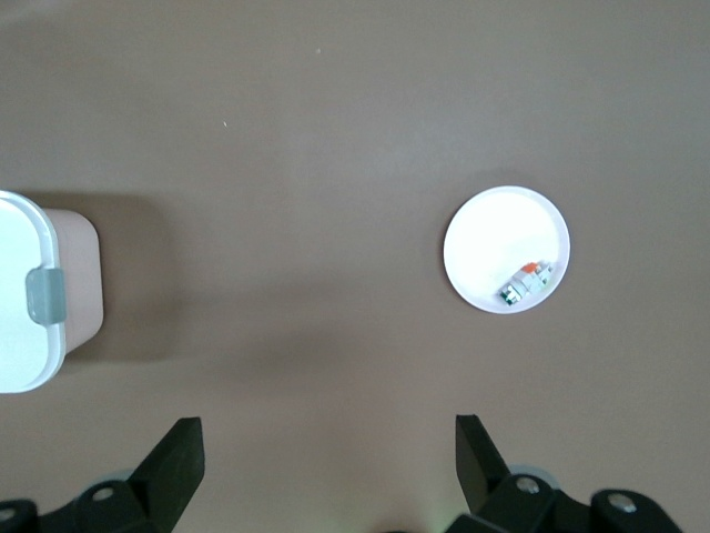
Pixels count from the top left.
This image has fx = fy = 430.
the white plate @ <483, 228> width across	18.7 cm.
the white lidded box @ <22, 301> distance from the white plate @ <483, 228>	59.5 cm.
farther of the white lidded box @ <22, 301> and the white plate @ <483, 228>	The white plate.
